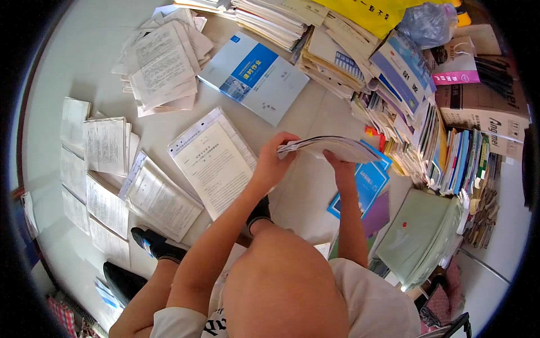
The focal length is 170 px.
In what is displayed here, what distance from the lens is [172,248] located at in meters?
0.539

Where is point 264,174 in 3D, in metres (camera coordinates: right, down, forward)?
(-0.019, 0.013, 0.359)

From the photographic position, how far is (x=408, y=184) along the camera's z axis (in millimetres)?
746

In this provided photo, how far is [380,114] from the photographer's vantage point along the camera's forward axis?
1.658 feet

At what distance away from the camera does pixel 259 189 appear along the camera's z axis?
353 mm

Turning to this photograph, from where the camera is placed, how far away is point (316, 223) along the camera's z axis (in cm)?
65.9

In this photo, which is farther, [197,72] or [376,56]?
[197,72]

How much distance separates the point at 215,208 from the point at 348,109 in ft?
1.891

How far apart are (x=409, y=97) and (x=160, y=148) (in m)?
0.789

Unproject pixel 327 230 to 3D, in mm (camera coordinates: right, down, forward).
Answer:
(228, 265, 678)

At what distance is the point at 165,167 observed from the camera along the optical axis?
48.0 centimetres

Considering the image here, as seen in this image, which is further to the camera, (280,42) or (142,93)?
(280,42)

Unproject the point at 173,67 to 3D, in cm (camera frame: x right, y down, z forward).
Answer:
(-30.8, -31.0, 39.6)

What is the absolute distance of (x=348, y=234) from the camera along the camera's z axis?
0.428 m

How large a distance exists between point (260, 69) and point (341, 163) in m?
0.375

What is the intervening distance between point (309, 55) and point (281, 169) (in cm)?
32.4

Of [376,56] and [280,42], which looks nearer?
[376,56]

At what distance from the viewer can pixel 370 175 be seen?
671 millimetres

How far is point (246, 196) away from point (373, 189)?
0.624m

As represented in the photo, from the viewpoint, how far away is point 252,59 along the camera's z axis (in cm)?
46.9

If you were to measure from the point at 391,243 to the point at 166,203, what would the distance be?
1061 millimetres
